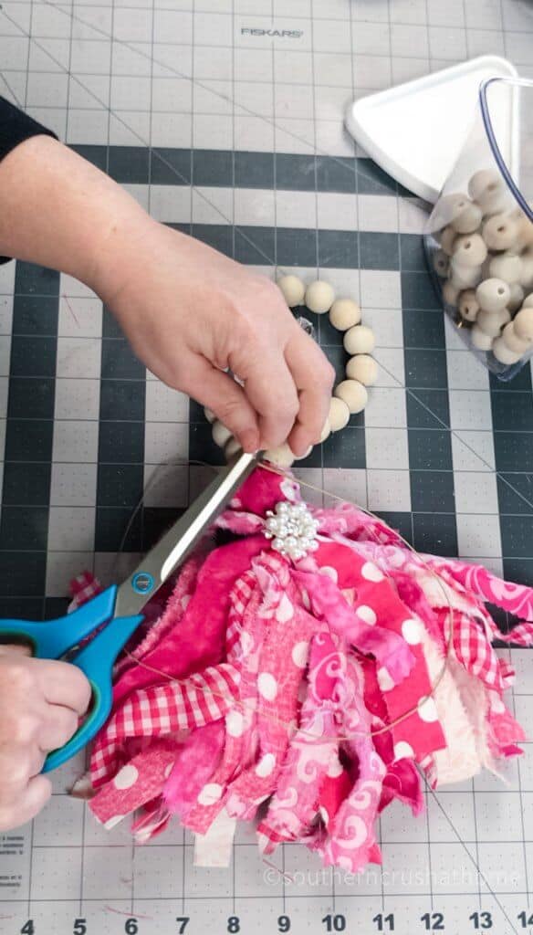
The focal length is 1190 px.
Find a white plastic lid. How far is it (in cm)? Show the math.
Position in the image: (425, 122)
Endpoints: (371, 156), (516, 70)
Size in pixels = sqrt((516 - 371)**2 + (156 - 70)**2) = 169 px
Real size ~ 9.2 cm
Distance = focal length * real size / size in pixels = 1190 * 9.2 / 169 = 64.8 cm
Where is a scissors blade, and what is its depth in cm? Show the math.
Position in the image: (182, 537)
Endpoints: (115, 615), (252, 455)
Size in pixels = sqrt((252 - 115)**2 + (615 - 455)**2) = 211 px
Real size ~ 9.8 cm
Distance = focal length * real size / size in pixels = 1190 * 9.8 / 211 = 55.3 cm
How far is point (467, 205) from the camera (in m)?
0.612
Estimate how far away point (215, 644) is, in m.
0.561
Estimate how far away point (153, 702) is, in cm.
54.1
